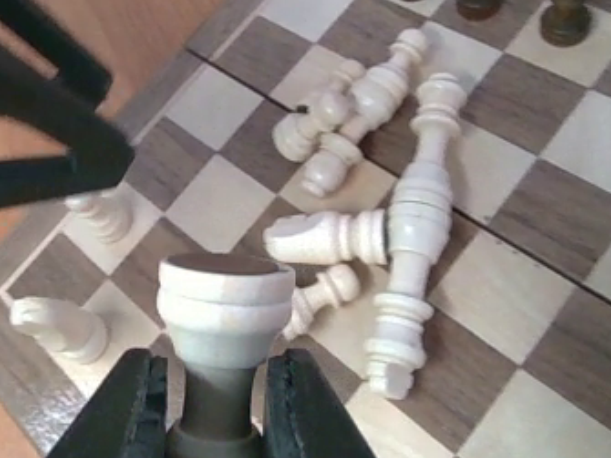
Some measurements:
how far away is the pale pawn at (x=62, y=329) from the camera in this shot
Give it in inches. Depth: 8.7 in.
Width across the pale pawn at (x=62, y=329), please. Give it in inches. It measures about 0.7 in.
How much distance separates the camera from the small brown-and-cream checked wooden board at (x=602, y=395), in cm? I'd say 18.4 cm.
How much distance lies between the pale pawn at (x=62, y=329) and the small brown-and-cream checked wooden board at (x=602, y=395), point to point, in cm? Roughly 15.2 cm in a straight line.
